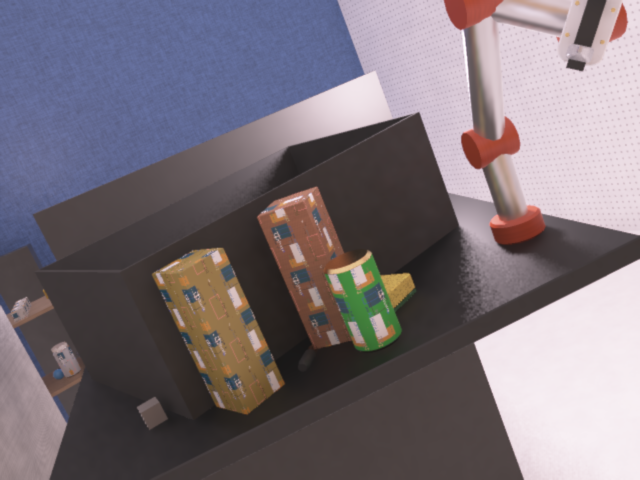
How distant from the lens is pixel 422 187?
1.140 m

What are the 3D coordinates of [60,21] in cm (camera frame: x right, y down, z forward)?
(-131.5, -110.7, 331.0)

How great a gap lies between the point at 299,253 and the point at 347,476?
1063mm

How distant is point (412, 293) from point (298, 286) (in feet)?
0.601

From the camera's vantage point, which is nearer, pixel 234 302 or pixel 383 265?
pixel 234 302

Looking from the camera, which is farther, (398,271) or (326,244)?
(398,271)

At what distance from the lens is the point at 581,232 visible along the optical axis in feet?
3.105

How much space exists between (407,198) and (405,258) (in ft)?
0.337

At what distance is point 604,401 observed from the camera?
207.5cm

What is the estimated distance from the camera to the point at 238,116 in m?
3.823

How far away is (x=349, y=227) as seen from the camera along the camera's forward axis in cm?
103.5

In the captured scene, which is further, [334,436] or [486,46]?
[334,436]

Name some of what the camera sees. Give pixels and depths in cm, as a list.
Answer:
- box (219, 329): 79.6 cm
- can (363, 300): 81.9 cm

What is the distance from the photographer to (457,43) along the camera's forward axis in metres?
3.536

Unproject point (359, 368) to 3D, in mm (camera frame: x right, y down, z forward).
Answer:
(49, 160, 816)

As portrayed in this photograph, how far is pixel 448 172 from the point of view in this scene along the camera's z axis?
4.066 m

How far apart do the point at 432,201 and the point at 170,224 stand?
50.5 centimetres

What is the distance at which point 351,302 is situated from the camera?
822 millimetres
